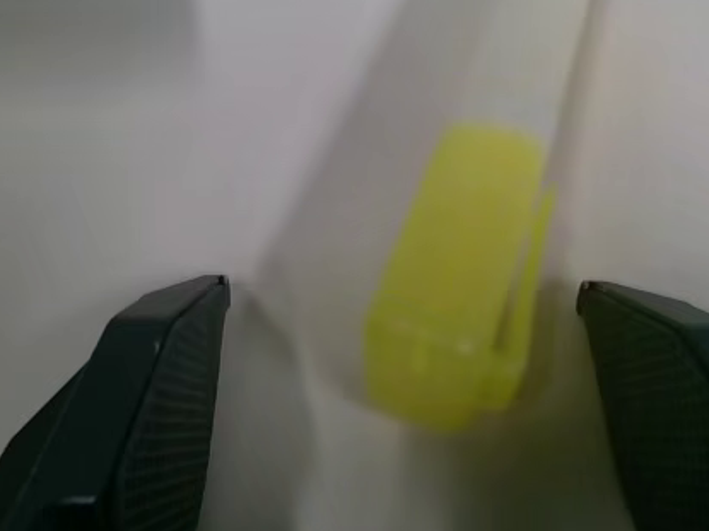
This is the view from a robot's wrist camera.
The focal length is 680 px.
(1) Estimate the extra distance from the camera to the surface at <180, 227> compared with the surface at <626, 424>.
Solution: 2.7 centimeters
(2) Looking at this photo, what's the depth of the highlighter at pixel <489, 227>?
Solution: 8.6 centimeters
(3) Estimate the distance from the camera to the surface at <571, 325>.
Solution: 10.2 centimeters
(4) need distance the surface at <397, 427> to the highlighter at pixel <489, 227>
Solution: 2.9 centimeters
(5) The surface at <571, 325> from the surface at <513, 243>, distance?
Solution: 2.4 centimeters
